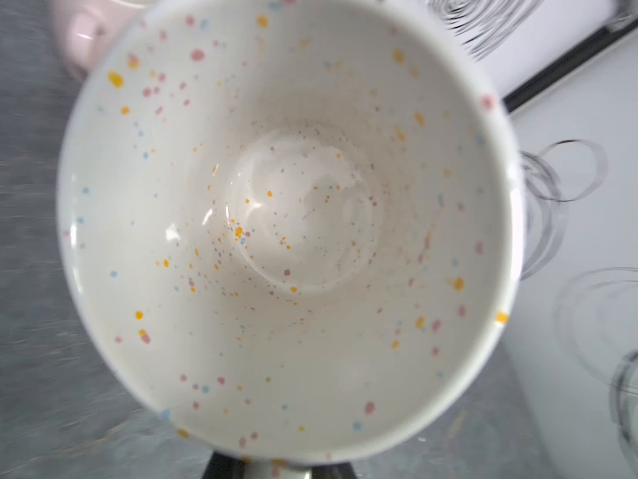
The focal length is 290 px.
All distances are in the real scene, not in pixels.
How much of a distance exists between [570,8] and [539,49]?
6.8cm

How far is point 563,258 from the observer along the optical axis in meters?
0.673

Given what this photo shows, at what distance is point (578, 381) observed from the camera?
629mm

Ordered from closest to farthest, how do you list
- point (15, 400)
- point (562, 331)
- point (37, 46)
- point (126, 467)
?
point (15, 400) → point (126, 467) → point (37, 46) → point (562, 331)

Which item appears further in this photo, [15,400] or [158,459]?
[158,459]

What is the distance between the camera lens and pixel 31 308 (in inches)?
7.07

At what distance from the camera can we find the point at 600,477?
59.1cm

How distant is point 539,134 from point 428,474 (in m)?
0.701

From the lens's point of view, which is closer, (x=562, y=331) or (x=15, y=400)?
(x=15, y=400)

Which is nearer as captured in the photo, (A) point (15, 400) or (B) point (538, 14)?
(A) point (15, 400)

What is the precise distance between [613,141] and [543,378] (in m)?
0.452

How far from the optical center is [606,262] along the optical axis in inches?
24.70

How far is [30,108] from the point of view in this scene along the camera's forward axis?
0.229m

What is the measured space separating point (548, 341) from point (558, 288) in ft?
0.341

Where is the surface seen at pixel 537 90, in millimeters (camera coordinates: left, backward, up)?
(-475, -730, 309)

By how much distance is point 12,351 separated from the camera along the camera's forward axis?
0.543ft

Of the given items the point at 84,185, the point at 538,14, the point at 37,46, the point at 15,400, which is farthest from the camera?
the point at 538,14

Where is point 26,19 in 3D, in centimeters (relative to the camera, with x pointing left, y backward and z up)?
(29.1, -25.7, 20.5)

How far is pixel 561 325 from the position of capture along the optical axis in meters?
0.658

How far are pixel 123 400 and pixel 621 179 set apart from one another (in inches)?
33.48

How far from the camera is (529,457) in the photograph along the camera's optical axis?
0.539 m

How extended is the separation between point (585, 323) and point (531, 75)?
1.648 ft

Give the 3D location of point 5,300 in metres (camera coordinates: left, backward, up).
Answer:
(0.215, -0.172, -0.039)
